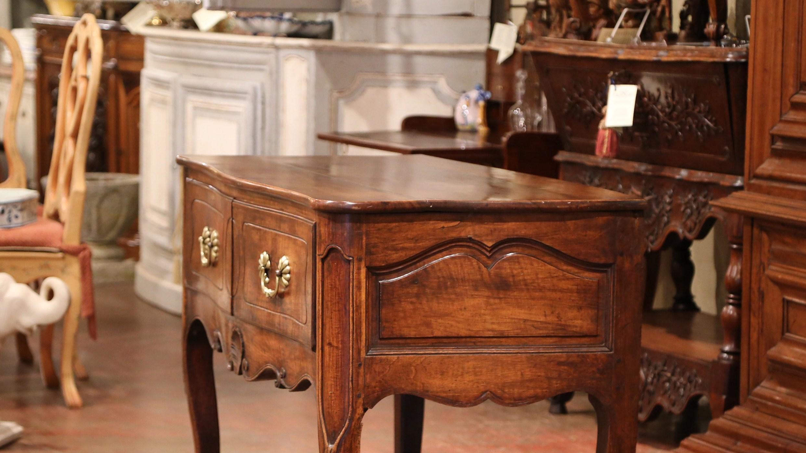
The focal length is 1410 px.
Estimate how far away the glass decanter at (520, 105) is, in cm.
528.5
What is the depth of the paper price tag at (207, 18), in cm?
625.8
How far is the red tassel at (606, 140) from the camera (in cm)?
435.2
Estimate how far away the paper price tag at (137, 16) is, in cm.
771.1
